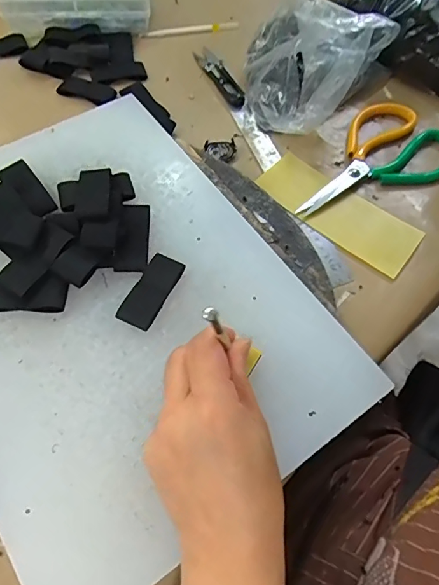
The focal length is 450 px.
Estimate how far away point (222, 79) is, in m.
0.506
